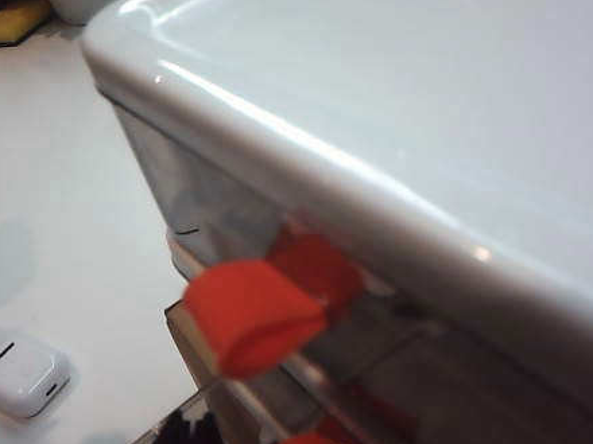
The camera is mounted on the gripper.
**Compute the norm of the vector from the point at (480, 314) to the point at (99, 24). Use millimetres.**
About 89 millimetres, straight-line.

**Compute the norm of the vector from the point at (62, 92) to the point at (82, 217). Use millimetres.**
About 274 millimetres, straight-line.

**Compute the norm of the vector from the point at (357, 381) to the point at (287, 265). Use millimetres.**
About 23 millimetres, straight-line.

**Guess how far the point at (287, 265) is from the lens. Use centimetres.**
Estimated at 9.2 centimetres.

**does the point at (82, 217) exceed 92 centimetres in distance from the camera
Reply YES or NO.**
NO.

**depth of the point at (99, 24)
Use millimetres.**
113 millimetres or so.

